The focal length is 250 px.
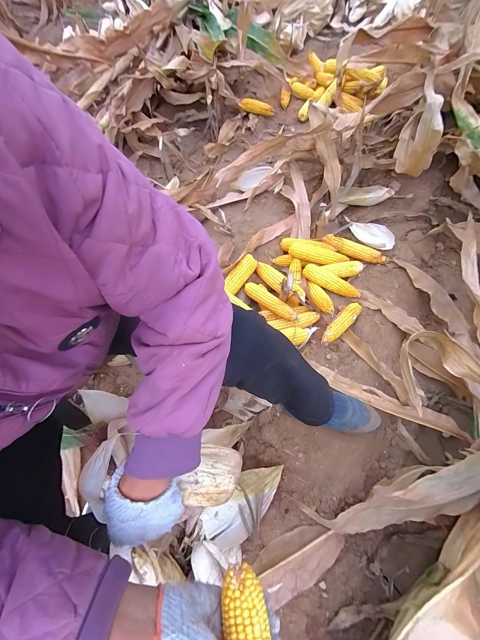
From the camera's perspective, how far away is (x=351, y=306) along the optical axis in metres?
0.737

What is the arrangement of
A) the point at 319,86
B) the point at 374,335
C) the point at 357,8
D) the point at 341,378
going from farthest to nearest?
the point at 357,8 > the point at 319,86 > the point at 374,335 > the point at 341,378

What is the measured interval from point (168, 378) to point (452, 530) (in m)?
0.667

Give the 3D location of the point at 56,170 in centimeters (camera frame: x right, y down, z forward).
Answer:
(-9.6, -7.8, 13.1)

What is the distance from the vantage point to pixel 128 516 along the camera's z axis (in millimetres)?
280

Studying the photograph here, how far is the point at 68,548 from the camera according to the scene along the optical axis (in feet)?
0.832

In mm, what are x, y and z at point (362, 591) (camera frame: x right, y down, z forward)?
(266, 590, 542)

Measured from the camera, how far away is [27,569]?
8.99 inches

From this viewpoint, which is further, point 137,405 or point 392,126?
point 392,126

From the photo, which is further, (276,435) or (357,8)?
(357,8)

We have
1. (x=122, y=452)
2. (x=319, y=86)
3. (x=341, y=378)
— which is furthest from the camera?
(x=319, y=86)

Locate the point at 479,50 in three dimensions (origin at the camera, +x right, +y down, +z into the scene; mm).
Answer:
(622, -698, 647)

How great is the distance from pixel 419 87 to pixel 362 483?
1.229 m

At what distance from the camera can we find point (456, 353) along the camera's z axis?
49.3cm

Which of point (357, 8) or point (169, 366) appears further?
point (357, 8)

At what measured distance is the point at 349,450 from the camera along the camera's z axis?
23.76 inches

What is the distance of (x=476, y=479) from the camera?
0.464 meters

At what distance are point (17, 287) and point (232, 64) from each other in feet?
4.649

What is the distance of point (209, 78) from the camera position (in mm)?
1040

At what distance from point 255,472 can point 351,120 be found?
103.7cm

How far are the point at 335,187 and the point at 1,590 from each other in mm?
1150

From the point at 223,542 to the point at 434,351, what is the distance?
2.323 ft

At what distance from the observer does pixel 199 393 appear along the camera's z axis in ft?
0.827
